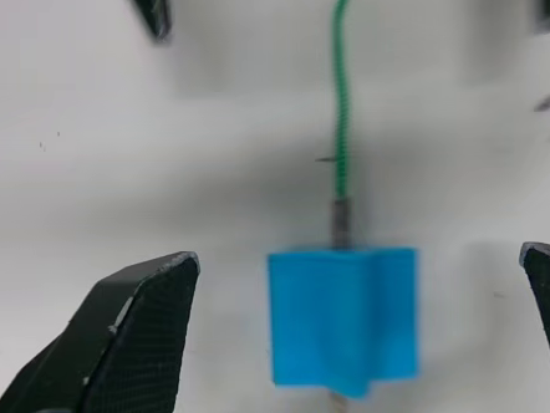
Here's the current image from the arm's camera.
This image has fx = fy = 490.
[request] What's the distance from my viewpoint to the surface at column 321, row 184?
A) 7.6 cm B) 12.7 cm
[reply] B
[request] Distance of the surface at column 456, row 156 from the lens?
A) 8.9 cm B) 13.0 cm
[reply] B
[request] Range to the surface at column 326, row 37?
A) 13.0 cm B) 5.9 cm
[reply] A
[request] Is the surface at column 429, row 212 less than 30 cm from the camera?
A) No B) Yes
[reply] B
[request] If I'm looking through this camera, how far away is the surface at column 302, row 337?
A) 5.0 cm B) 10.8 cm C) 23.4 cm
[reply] B
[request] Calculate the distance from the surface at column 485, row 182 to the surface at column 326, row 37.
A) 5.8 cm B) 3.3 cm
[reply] A
